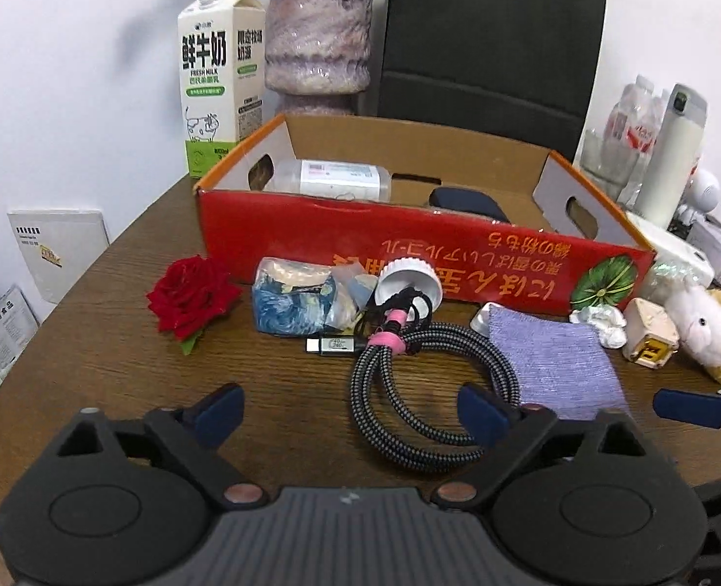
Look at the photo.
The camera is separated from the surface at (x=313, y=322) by 19.6 centimeters.
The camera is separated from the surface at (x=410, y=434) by 17.2 centimeters.
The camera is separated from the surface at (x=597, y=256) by 21.0 centimeters.
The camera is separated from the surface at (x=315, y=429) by 17.1 centimeters.
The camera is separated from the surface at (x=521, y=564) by 3.9 centimeters.
